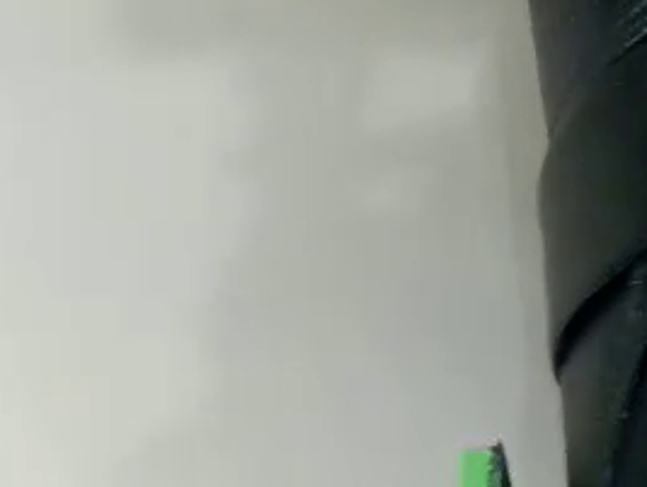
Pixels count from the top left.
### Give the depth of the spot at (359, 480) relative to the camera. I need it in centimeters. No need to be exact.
19

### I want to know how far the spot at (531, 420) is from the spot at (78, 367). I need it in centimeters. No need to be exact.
10

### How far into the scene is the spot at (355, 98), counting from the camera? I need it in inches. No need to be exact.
7

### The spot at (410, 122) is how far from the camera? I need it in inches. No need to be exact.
7

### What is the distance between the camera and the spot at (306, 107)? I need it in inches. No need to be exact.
7

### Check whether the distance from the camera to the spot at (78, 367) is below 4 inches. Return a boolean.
False

